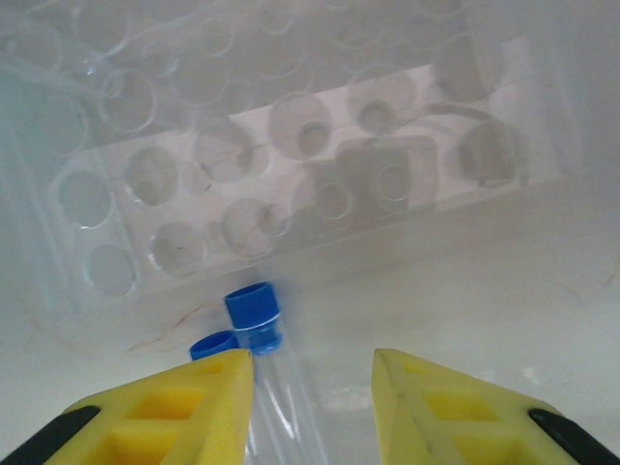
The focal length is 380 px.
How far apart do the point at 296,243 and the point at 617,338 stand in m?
0.10

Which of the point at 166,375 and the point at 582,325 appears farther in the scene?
the point at 582,325

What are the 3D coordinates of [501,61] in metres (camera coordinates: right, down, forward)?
(0.055, -0.049, 0.108)

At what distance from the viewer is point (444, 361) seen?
0.12 meters

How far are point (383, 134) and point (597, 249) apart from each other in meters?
0.07

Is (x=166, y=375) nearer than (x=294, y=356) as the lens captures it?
Yes

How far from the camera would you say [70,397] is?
14.2 centimetres

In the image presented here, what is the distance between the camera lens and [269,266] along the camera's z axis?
12.5 centimetres

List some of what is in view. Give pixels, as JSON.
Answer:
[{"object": "clear tube rack", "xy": [291, 184]}]

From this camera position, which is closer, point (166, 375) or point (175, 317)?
point (166, 375)

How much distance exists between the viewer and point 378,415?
89 millimetres

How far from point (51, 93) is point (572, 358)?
0.19 m

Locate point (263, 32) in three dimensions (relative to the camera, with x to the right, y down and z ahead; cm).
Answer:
(-1.4, -6.1, 11.5)

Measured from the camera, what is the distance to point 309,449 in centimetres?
13.2

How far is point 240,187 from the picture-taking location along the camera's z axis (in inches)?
4.82

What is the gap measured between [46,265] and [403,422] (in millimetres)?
133

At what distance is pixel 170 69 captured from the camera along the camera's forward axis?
120 millimetres

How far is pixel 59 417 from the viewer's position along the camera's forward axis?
0.06 meters
